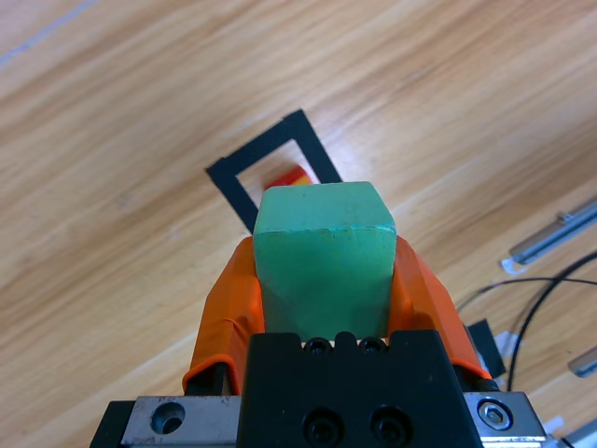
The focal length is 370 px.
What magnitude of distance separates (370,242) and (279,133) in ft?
0.800

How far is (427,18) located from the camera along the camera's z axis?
318mm

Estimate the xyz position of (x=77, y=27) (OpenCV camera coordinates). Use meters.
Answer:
(-0.173, -0.157, 0.285)

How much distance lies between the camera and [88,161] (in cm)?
31.5

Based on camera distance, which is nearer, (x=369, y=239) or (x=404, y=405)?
(x=404, y=405)

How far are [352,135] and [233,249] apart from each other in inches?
6.10

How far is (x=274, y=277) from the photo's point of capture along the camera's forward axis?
4.37 inches

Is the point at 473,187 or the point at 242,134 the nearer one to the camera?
the point at 242,134

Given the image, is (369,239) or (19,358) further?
(19,358)

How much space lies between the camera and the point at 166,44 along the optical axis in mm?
297

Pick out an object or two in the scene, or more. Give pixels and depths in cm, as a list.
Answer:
- tape square (229,172): 33.3 cm

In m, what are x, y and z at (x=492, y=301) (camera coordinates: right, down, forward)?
(0.221, 0.085, 0.413)

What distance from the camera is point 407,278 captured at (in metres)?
0.108

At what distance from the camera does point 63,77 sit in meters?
0.294

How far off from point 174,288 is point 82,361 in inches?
4.84

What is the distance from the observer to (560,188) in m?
0.384

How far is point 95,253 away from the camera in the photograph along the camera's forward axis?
0.338m

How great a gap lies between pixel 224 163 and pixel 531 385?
0.460 m
